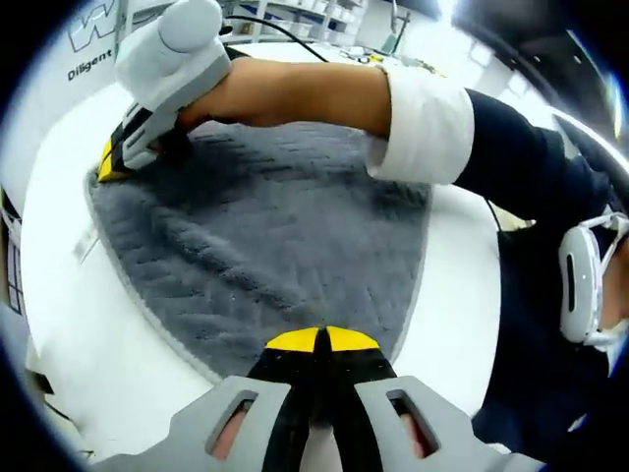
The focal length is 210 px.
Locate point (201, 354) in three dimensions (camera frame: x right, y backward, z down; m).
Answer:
(-0.071, -0.098, 0.073)

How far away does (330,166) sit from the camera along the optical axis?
21.4cm

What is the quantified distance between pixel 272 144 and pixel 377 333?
0.21m

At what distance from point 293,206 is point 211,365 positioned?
13.6 centimetres

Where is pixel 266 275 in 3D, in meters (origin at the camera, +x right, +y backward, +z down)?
(-0.035, -0.136, 0.027)

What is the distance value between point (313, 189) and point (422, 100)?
130 millimetres

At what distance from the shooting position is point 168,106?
0.10 meters

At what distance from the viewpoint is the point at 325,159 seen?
21.8cm

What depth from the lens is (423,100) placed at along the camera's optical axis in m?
0.13

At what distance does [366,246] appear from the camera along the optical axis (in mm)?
173

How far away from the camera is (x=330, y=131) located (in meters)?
0.26

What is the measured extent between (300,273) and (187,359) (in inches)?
3.93

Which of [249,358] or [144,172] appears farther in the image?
[144,172]

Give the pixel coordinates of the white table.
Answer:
(69,324)

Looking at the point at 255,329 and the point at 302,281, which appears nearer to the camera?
the point at 255,329

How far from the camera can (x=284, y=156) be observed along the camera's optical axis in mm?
204

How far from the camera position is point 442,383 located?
11.7 cm

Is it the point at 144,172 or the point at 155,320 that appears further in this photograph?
the point at 144,172
